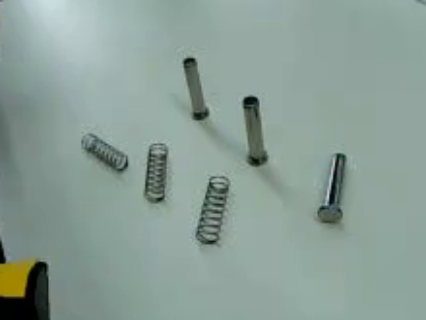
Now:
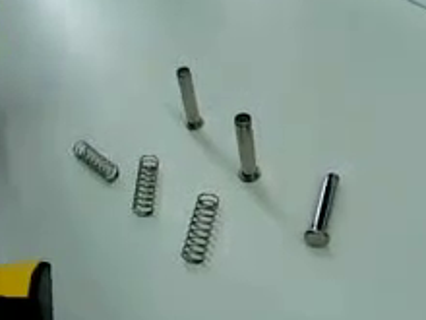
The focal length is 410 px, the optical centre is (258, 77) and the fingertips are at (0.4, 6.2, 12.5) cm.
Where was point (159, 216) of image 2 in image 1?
[170, 201]
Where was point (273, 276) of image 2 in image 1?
[282, 260]
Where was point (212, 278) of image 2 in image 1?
[222, 262]
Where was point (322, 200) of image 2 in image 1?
[331, 180]
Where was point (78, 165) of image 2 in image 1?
[87, 157]
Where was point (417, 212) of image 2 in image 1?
[423, 190]
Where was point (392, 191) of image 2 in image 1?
[397, 170]
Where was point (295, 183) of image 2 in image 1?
[302, 168]
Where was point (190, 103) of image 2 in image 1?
[196, 94]
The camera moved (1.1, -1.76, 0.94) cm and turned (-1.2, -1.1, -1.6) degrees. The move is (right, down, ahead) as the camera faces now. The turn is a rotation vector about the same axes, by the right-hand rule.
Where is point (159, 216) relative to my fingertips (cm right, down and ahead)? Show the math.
Match in image 1: (170, 201)
Lens distortion: too large to triangulate
Depth by eye: about 28.0 cm
Right of the camera: about -7.2 cm
Down from the camera: about 10.1 cm
Offset = (right, down, depth) - fingertips = (-7.2, 10.1, 28.0) - (0.4, 6.2, 12.5) = (-7.6, 3.9, 15.5) cm
If I closed now, would that point be between the fingertips? no
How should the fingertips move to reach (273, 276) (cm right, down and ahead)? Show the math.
Match in image 1: (282, 260)
Lens distortion: too large to triangulate
Depth by eye: about 23.7 cm
Right of the camera: about 1.0 cm
Down from the camera: about 12.5 cm
Offset = (right, down, depth) - fingertips = (1.0, 12.5, 23.7) - (0.4, 6.2, 12.5) = (0.6, 6.3, 11.2) cm
If I closed now, would that point be between the fingertips? no
